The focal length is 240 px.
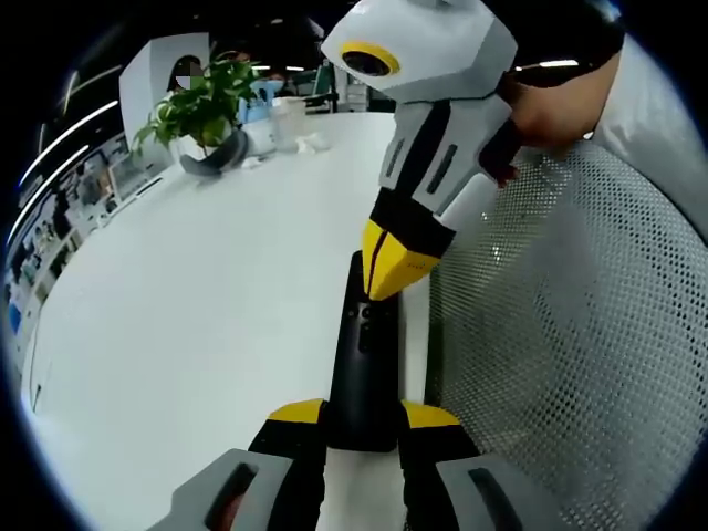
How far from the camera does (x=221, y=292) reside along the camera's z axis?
0.182m

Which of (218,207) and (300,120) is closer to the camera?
(218,207)

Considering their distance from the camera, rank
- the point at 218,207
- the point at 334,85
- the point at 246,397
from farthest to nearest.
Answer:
the point at 334,85
the point at 218,207
the point at 246,397

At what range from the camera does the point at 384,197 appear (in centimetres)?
12.6

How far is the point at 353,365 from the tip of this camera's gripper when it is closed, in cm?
0.7

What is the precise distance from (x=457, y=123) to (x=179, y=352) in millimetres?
236

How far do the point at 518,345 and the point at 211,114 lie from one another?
0.672 meters

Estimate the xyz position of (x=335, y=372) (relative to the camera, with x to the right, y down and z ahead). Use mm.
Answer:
(-18, 51, 128)

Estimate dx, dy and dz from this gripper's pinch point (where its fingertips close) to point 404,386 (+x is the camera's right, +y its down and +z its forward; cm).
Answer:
(2.5, 1.1, 0.6)

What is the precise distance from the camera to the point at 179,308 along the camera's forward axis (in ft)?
0.553

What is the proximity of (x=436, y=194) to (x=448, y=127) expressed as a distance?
3.4cm

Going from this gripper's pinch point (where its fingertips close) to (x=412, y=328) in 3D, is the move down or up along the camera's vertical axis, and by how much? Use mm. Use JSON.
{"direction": "up", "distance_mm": 20}

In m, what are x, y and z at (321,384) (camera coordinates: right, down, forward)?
(-0.028, 0.061, 0.133)

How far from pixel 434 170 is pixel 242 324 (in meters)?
0.164

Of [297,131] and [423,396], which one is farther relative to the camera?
[297,131]

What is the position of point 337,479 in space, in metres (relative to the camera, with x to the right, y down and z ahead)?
(-0.015, 0.105, 0.093)

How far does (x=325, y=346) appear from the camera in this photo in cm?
15.0

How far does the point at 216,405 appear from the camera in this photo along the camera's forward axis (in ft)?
0.380

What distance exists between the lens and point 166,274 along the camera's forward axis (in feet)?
0.655

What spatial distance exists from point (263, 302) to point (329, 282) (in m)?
0.056

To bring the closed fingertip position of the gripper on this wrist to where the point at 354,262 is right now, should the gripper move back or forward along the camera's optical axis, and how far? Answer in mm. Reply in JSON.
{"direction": "forward", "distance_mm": 60}

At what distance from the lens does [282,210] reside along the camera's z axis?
274 mm

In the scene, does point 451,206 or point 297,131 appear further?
point 297,131

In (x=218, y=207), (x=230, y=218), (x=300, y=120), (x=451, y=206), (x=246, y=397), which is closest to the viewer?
(x=451, y=206)

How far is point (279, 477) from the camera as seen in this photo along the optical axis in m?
0.045

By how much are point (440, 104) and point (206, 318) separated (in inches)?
8.81

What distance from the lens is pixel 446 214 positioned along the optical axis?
94 millimetres
